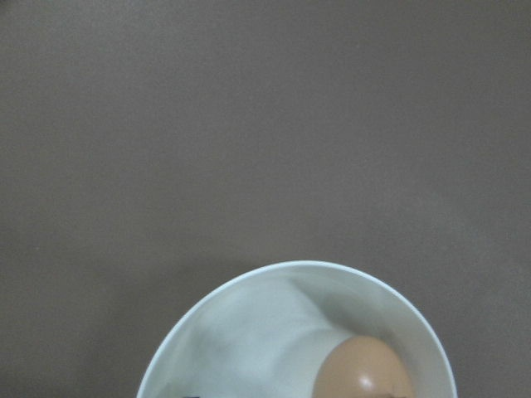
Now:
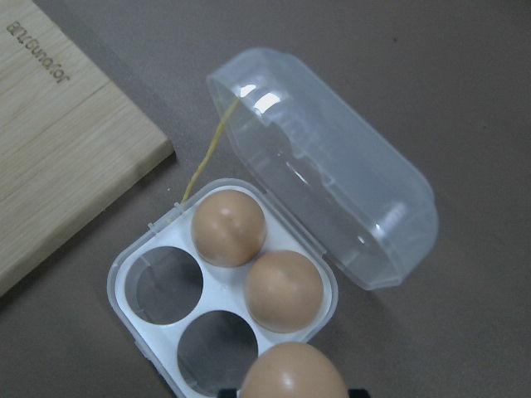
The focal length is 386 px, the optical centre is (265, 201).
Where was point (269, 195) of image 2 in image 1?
out of view
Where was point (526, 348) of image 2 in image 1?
out of view
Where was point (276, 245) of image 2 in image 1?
out of view
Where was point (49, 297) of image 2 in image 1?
out of view
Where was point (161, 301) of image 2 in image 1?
out of view
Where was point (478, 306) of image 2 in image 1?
out of view
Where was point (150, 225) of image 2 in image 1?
out of view
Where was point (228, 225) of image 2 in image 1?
out of view
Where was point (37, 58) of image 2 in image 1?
out of view
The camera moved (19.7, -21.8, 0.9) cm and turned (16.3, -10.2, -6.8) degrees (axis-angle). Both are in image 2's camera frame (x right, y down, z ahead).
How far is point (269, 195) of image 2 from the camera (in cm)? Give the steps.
Same point in image 1: out of view, so can't triangulate
Depth: about 22.5 cm
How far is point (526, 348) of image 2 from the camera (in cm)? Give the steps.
Same point in image 1: out of view, so can't triangulate
Depth: about 23.4 cm
